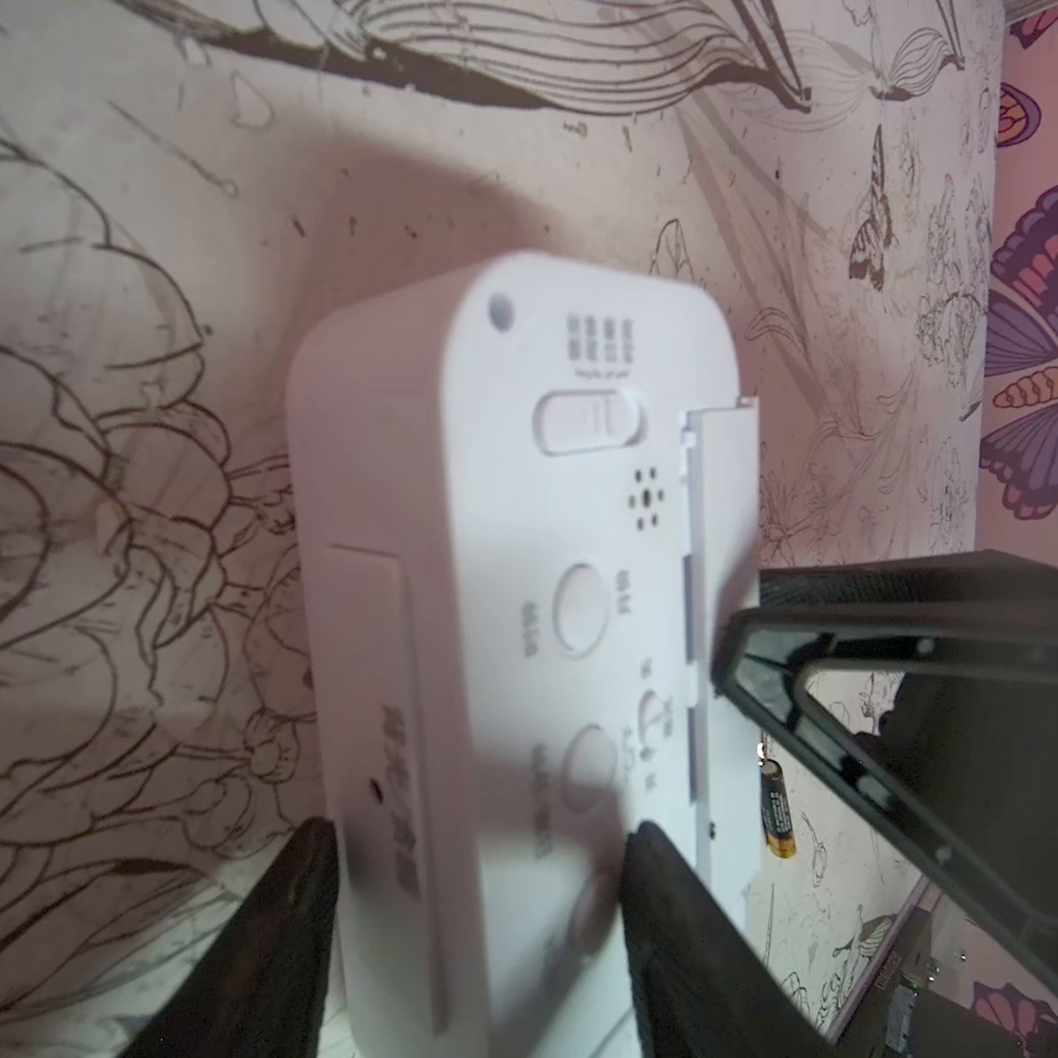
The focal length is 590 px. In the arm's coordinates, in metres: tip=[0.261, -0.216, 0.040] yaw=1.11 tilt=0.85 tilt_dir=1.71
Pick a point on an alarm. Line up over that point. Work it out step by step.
Alarm: at (489, 567)
Where the gripper would land: (482, 855)
Gap right in the picture ≈ -0.014 m
Gap up in the picture ≈ 0.047 m
Picture right, in the arm's axes = (cos(yaw), sin(yaw)) = (cos(1.11), sin(1.11)) = (0.445, 0.896)
Picture up, in the arm's axes = (-sin(yaw), cos(yaw)) = (-0.896, 0.445)
Move = gap right · picture right + gap up · picture up = -0.014 · (0.445, 0.896) + 0.047 · (-0.896, 0.445) = (-0.048, 0.008) m
Target = tip + move = (0.261, -0.216) + (-0.048, 0.008) = (0.213, -0.208) m
Length of the move = √((-0.048)² + 0.008²) = 0.049 m
Lined up before moving (within 0.02 m)? 0.049 ≥ 0.02, so no
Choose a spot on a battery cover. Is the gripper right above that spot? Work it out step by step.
Battery cover: at (727, 512)
Where the gripper would land: (482, 855)
Gap right in the picture ≈ 0.046 m
Gap up in the picture ≈ 0.052 m
Picture right, in the arm's axes = (cos(yaw), sin(yaw)) = (cos(1.11), sin(1.11)) = (0.445, 0.896)
Picture up, in the arm's axes = (-sin(yaw), cos(yaw)) = (-0.896, 0.445)
Move = gap right · picture right + gap up · picture up = 0.046 · (0.445, 0.896) + 0.052 · (-0.896, 0.445) = (-0.026, 0.064) m
Target = tip + move = (0.261, -0.216) + (-0.026, 0.064) = (0.235, -0.152) m
Length of the move = √((-0.026)² + 0.064²) = 0.069 m
Lined up (within 0.02 m)? 0.069 ≥ 0.02, so no
